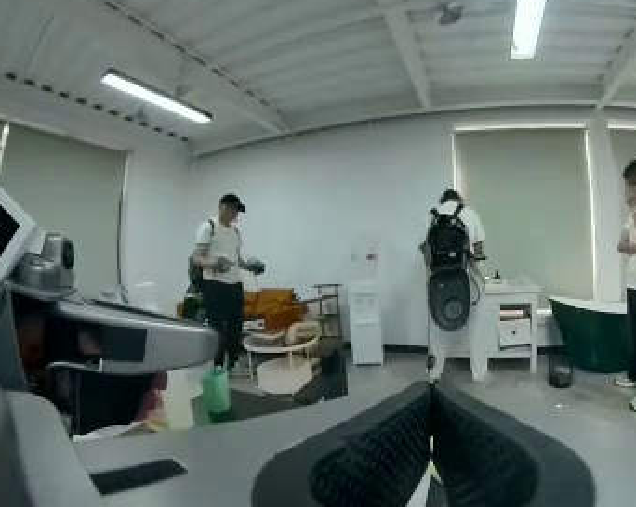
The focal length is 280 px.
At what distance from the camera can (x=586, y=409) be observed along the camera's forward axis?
1248 millimetres

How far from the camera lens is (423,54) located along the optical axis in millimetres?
2272

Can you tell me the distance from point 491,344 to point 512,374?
36.4 centimetres

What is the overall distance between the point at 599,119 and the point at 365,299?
3656 millimetres

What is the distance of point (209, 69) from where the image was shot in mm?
2860

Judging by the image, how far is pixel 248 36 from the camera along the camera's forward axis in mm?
2336

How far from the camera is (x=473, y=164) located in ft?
9.63

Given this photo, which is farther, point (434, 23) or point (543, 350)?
point (543, 350)

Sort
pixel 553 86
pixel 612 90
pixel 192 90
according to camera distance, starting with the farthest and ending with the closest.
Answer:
pixel 192 90
pixel 553 86
pixel 612 90

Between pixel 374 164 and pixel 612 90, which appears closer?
pixel 612 90

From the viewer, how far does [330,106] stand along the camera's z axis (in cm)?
359.6

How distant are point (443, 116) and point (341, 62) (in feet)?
4.70

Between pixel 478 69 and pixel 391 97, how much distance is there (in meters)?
1.15

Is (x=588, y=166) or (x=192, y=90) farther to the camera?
(x=192, y=90)

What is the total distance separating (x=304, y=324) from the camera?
2628mm

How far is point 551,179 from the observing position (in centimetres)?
245.5

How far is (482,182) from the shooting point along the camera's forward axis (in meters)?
2.88

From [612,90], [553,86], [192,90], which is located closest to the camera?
[612,90]

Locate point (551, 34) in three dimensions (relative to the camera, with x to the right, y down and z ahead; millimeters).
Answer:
(1826, -1994, 1472)

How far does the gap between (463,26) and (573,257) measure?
2.79m

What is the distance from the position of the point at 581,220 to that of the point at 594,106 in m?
1.51

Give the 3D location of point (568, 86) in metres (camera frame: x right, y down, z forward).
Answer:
(2.623, -1.973, 2.002)

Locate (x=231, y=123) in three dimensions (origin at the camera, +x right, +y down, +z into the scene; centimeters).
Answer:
(-140.3, -192.7, 429.4)
